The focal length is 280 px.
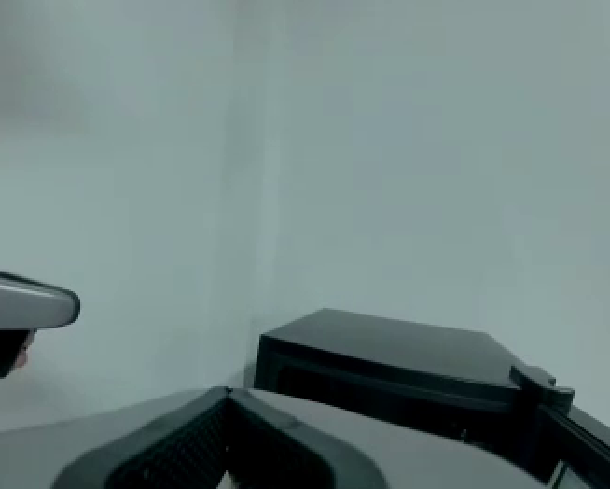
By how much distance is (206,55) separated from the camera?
0.701 m

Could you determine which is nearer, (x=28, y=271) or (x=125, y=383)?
(x=28, y=271)

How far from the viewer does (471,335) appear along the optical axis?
56.7 cm

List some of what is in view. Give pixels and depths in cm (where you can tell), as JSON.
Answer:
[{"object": "black fridge", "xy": [383, 357], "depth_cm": 35.7}, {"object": "white wall", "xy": [476, 69]}]

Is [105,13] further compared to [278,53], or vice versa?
[278,53]

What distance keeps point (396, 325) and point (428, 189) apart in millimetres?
319

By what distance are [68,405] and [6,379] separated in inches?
5.79

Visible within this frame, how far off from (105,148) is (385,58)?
737 millimetres

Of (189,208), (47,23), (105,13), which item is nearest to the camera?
(47,23)

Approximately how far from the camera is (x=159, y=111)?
0.572 m

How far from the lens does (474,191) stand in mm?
627

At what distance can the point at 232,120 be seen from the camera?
78.6 cm

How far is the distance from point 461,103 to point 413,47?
205 mm

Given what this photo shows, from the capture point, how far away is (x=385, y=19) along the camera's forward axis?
0.709 m

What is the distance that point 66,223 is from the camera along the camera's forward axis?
385mm

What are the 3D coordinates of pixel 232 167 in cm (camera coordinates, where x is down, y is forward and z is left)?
(-22.5, 77.2, 20.2)

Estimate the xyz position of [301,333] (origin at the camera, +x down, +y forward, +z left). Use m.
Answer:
(0.138, 0.431, 0.003)

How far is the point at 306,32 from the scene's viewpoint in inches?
30.79
